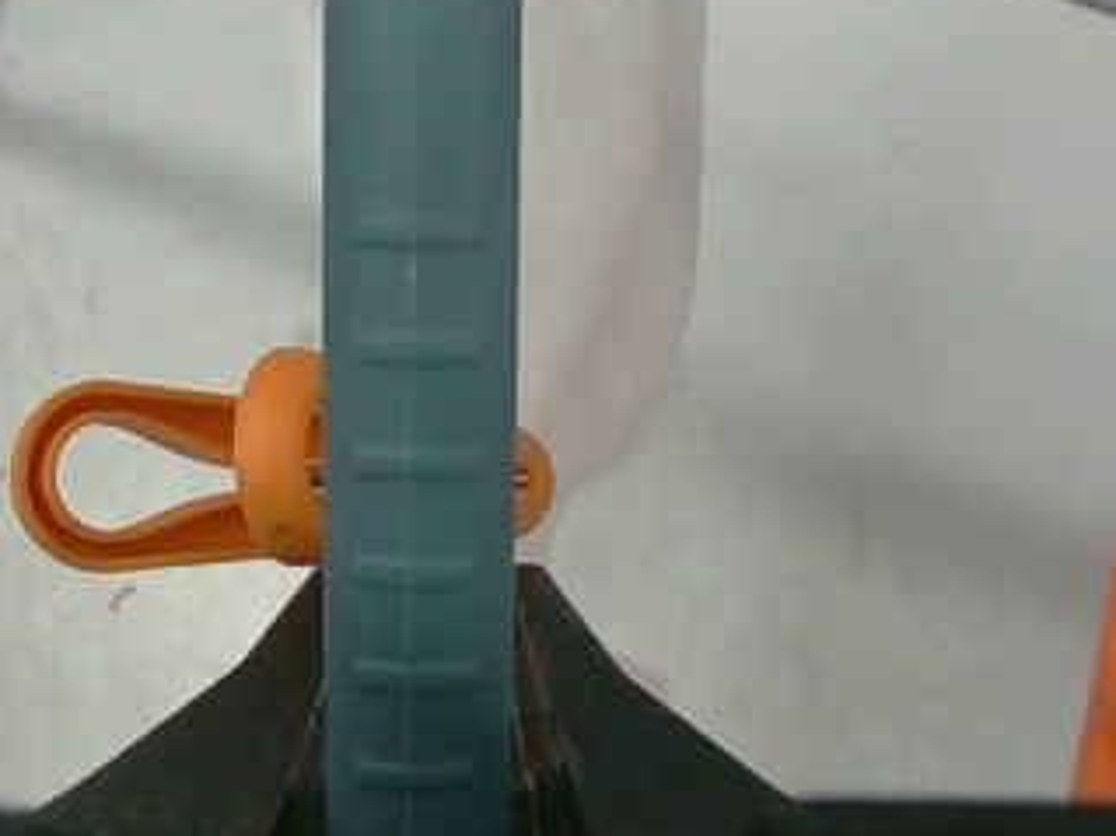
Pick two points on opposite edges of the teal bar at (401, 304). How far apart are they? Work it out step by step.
Real span ≈ 1.1 cm
Endpoints: (322, 304), (515, 306)
Apparent span = √((515 - 322)² + (306 - 304)²) = 193 px
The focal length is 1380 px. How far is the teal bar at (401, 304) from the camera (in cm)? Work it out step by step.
Distance from the camera = focal length × real span / apparent span = 1380 × 1.1 / 193 = 7.9 cm
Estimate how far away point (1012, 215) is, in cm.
53.3
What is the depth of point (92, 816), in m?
0.077
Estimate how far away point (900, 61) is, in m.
0.556
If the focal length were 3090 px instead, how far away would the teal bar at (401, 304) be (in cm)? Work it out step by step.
Distance from the camera = focal length × real span / apparent span = 3090 × 1.1 / 193 = 17.6 cm
